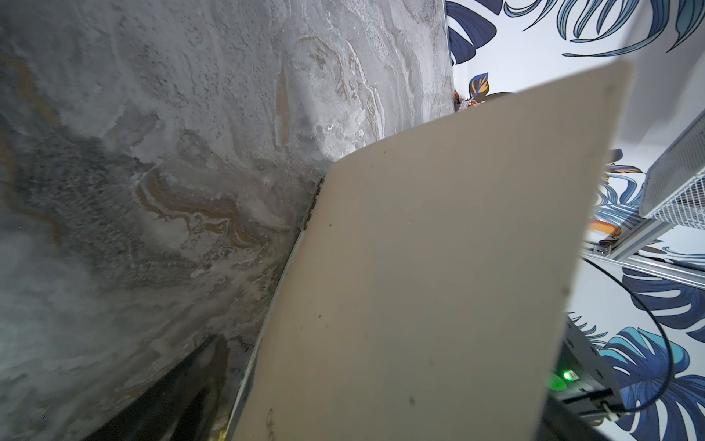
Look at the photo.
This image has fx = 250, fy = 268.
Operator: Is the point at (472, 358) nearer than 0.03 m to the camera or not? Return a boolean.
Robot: false
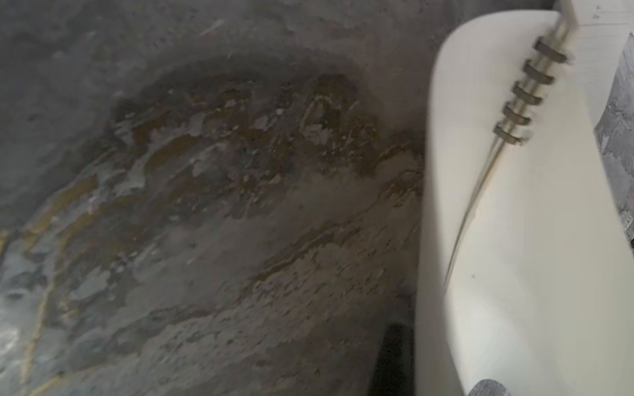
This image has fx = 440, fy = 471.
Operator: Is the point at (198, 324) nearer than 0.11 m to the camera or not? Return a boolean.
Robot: false
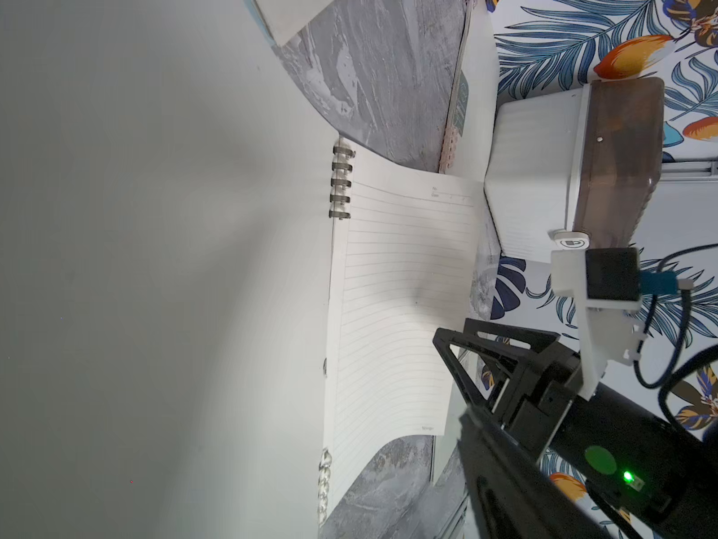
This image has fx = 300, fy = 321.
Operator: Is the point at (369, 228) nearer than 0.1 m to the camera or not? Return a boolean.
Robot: false
